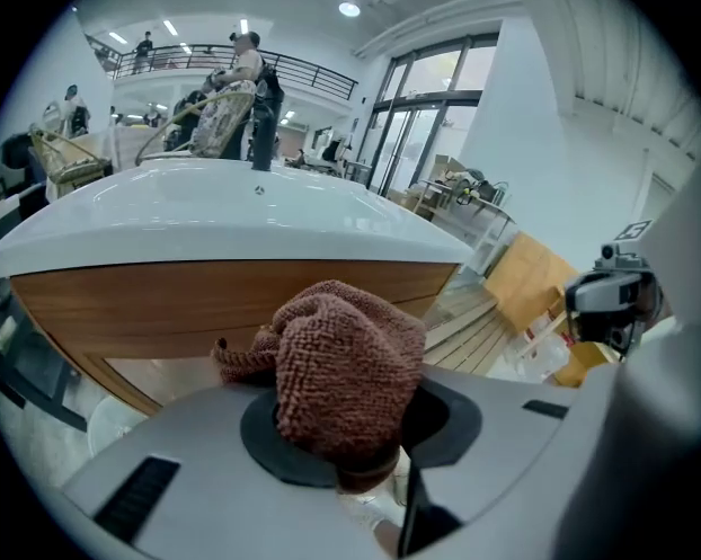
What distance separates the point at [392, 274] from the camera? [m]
Around 0.183 meters.
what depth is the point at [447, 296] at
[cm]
Somewhere near 132.4 centimeters.
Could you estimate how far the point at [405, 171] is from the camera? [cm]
Depth: 317.9 centimeters.
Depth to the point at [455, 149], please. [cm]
216.2 centimeters, roughly.
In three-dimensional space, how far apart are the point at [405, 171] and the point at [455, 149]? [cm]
My estimate is 119.1 centimeters.
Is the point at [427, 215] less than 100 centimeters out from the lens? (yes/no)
no
